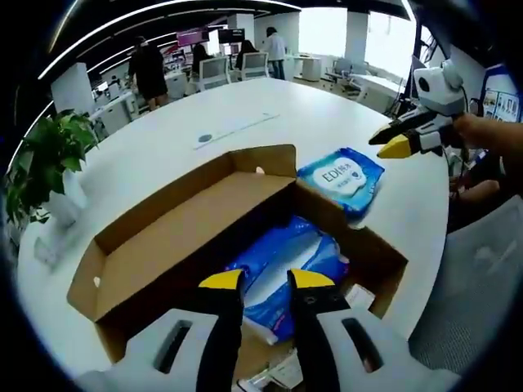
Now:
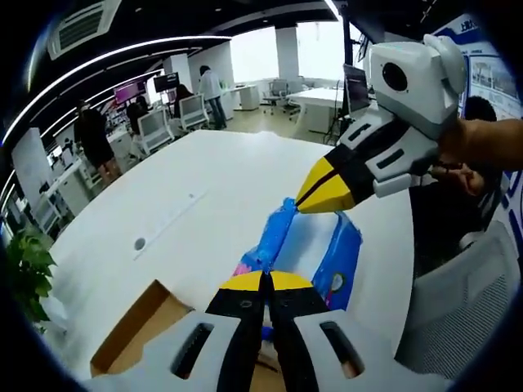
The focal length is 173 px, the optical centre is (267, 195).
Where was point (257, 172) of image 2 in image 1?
[327, 114]
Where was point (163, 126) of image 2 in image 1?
[224, 74]
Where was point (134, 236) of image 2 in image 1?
[198, 134]
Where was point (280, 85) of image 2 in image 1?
[344, 65]
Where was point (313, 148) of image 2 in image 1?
[375, 114]
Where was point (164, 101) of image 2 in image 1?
[226, 53]
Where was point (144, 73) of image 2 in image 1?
[205, 26]
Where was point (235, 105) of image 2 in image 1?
[296, 73]
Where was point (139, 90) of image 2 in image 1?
[202, 38]
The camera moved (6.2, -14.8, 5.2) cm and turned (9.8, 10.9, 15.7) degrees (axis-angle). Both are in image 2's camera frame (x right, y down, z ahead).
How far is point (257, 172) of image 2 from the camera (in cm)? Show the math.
In image 1: (327, 114)
Lens distortion: too large to triangulate
Depth by eye ≈ 54.6 cm
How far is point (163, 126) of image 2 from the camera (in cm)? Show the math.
In image 1: (224, 74)
Lens distortion: too large to triangulate
Depth by eye ≈ 209.3 cm
